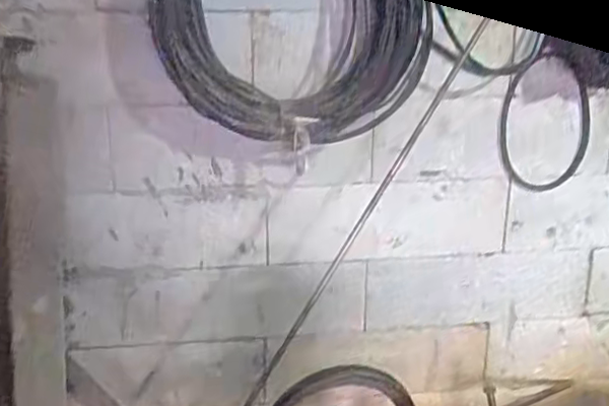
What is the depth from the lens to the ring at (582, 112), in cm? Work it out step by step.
Opposite edges: (544, 52), (544, 191)
Real size parallel to the image plane ≈ 32.7 cm
Size in pixels = 191 - 52 = 139 px
Focal length ≈ 670 px
Distance = focal length * real size / size in pixels = 670 * 32.7 / 139 = 157.6 cm
